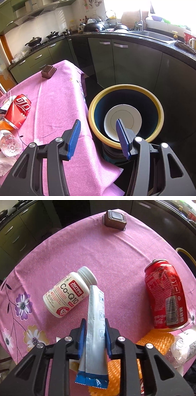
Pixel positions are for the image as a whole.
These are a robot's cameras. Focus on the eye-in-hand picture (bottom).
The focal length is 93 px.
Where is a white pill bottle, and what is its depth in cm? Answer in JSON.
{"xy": [68, 294], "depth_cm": 12.2}
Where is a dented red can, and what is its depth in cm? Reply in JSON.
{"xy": [165, 295], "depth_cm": 10.4}
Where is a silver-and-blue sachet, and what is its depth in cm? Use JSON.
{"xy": [95, 333], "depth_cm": 8.9}
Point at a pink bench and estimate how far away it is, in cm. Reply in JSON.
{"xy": [110, 253], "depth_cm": 18.4}
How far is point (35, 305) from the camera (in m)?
0.165
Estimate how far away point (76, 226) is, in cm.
18.9
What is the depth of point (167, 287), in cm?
10.0
